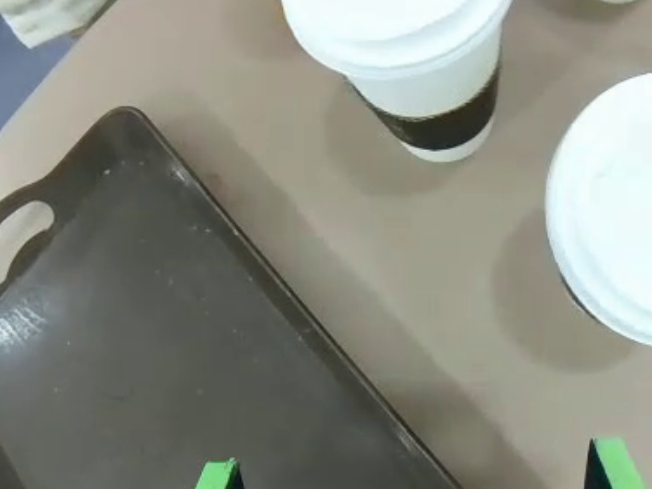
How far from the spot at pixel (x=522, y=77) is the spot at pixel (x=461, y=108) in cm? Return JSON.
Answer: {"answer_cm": 10.6}
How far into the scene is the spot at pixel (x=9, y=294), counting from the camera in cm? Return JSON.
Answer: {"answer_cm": 44.6}
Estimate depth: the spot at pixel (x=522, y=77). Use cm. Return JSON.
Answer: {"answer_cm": 36.2}
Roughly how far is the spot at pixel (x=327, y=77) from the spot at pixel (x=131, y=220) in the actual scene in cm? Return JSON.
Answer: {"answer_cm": 16.5}
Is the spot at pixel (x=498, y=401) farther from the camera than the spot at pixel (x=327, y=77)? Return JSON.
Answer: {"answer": false}
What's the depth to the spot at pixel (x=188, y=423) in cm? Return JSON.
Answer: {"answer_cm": 38.4}
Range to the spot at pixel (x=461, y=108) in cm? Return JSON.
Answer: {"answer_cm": 28.1}
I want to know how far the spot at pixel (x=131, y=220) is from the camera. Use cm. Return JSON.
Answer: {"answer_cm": 42.2}
